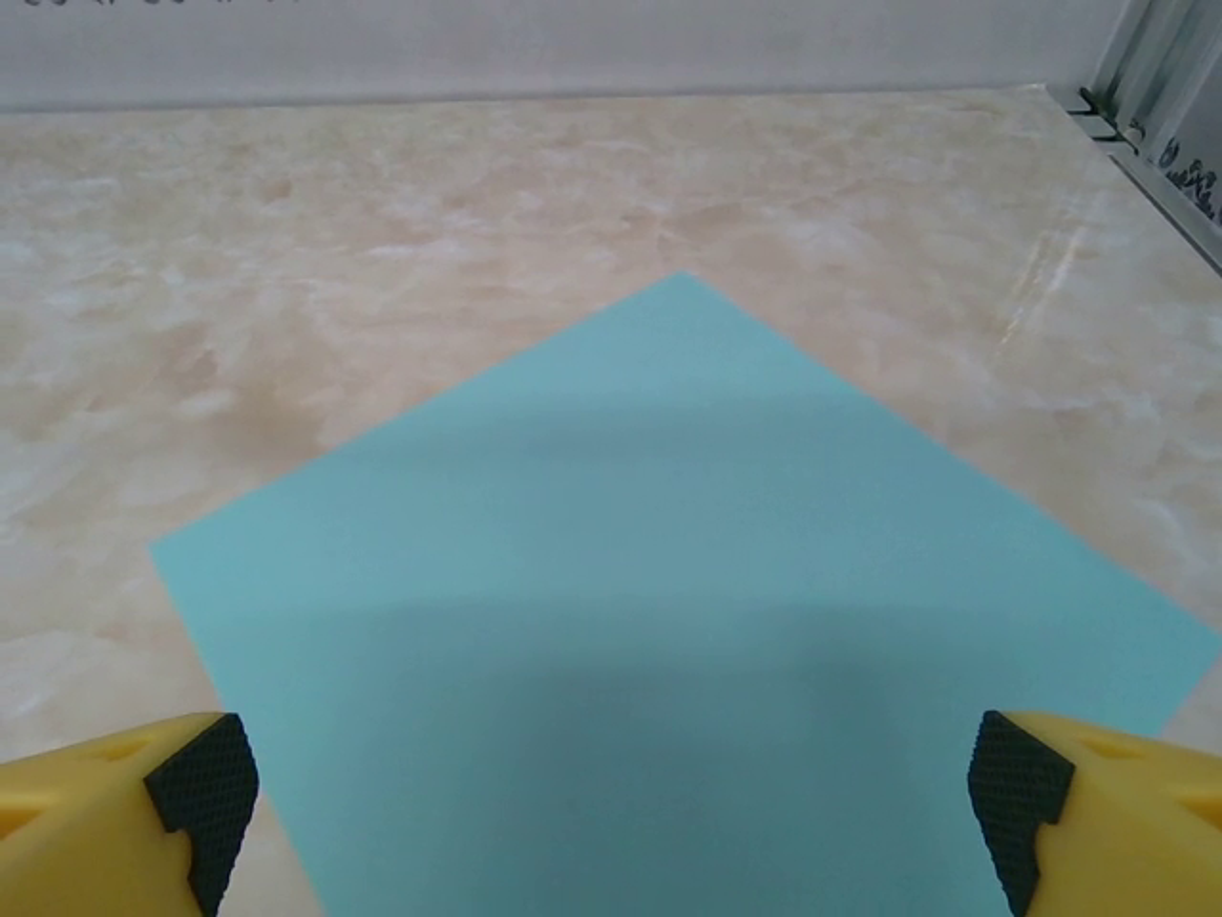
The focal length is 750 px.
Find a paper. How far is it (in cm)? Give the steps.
Position in the image: (642, 629)
Edges: (308, 869), (1020, 500)
Apparent span = sqrt((1020 - 308)^2 + (869 - 500)^2) = 802 px
True span: about 20.1 cm
Distance from the camera = focal length * true span / apparent span = 750 * 20.1 / 802 = 18.8 cm
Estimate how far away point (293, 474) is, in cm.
22.0
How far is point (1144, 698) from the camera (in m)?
0.174
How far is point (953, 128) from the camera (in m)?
0.361
